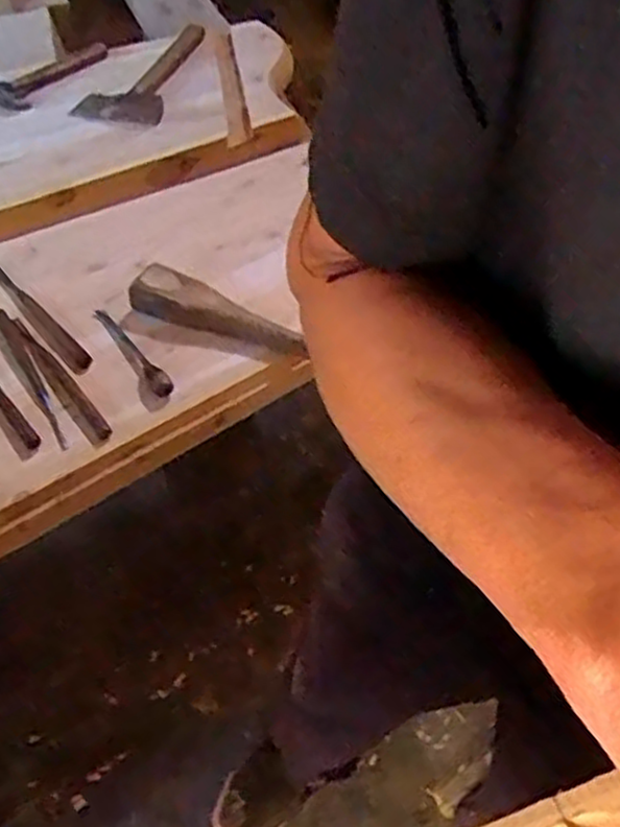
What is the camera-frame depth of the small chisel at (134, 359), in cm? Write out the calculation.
Opposite edges: (94, 314), (171, 393)
True size across the view ≈ 14.1 cm
Apparent size = √((171 - 94)² + (393 - 314)²) = 110 px
Focal length ≈ 770 px
Distance = focal length · true size / apparent size = 770 · 14.1 / 110 = 98.7 cm
